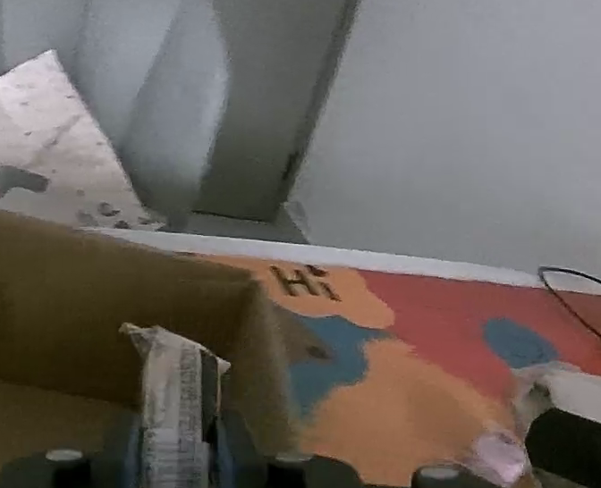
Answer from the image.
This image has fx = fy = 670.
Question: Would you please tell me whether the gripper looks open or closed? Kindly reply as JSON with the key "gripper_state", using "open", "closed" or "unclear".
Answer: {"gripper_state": "unclear"}

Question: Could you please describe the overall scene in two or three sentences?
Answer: An open cardboard box sits on the left of a surface painted in orange, red and blue patches, with the word "Hi" written on it in dark letters. A crinkly, clear-and-white package with printing on it stands up in front of the box, near dark gripper parts along the bottom edge. Behind the surface are a pale wall and some light grey hanging material, with a speckled whitish sheet or cloth at the left.

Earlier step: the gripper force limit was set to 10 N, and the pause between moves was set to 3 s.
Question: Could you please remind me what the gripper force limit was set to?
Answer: The gripper force limit was set to 10 N.

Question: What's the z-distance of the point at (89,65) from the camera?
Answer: ~39.5 inches

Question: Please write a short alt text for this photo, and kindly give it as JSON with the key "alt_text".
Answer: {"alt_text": "A wrist-camera view of a printed package in front of an open cardboard box on a colorfully painted surface"}

